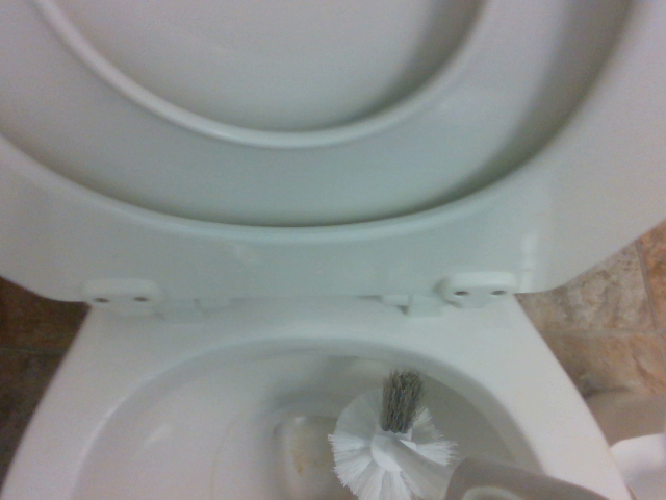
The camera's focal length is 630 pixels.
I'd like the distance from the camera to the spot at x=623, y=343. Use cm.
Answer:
73.1
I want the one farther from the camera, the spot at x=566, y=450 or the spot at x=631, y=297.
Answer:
spot at x=631, y=297
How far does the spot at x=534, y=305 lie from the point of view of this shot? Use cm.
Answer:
74.5
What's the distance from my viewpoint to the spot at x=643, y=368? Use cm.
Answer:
72.0
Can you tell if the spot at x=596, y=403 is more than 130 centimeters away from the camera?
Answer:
no
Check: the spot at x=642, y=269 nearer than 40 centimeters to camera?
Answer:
no
